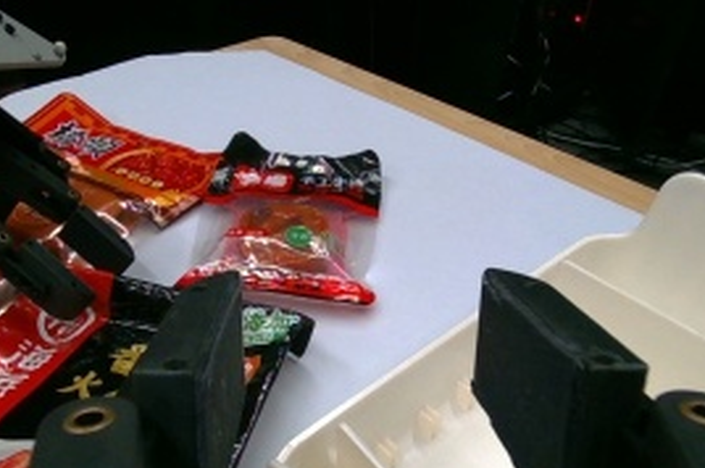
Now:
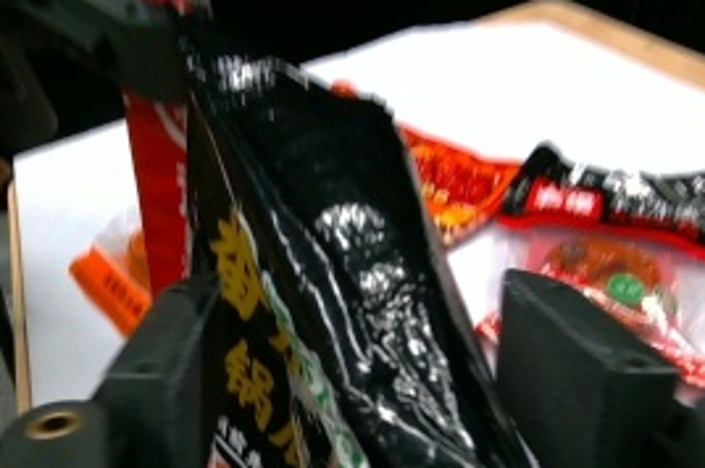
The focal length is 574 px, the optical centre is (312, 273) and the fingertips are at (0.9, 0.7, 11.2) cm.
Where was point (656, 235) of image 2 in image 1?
[333, 199]
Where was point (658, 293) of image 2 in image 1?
[324, 237]
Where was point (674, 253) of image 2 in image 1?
[345, 211]
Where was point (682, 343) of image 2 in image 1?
[340, 271]
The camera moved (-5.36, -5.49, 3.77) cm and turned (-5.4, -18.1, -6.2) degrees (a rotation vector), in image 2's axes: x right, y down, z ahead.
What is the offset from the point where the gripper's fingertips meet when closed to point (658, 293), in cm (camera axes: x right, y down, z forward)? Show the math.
Same point in image 1: (324, 237)
Lens distortion: small
Without the rotation = (324, 237) rotated by (5.4, 18.1, 6.2) degrees = (521, 190)
Shift in x = 521 - 658 = -137 px
Pixels from centre = 521 - 312 = 209 px
Depth = (focal length × move right - pixels from centre × move ahead) / shift = (574 × (-5.36) - 209 × 3.77) / (-137) = (-3076.64 - 787.93) / (-137) = -3864.57 / (-137) = 28.2 cm
Right of the camera ≈ 17.2 cm
Down from the camera ≈ 1.0 cm
Offset = (right, down, depth) - fingertips = (17.2, 1.0, 28.2) - (0.9, 0.7, 11.2) = (16.3, 0.3, 17.0) cm
Would the fingertips close on that exact spot? no
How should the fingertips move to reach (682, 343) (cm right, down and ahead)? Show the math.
Same point in image 1: (340, 271)
Lens distortion: small
Without the rotation = (340, 271) rotated by (5.4, 18.1, 6.2) degrees = (535, 228)
Shift in x = 535 - 682 = -147 px
Pixels from centre = 535 - 312 = 223 px
Depth = (focal length × move right - pixels from centre × move ahead) / shift = (574 × (-5.36) - 223 × 3.77) / (-147) = (-3076.64 - 840.71) / (-147) = -3917.35 / (-147) = 26.6 cm
Right of the camera ≈ 17.3 cm
Down from the camera ≈ 3.3 cm
Offset = (right, down, depth) - fingertips = (17.3, 3.3, 26.6) - (0.9, 0.7, 11.2) = (16.4, 2.6, 15.4) cm
Would the fingertips close on that exact spot? no
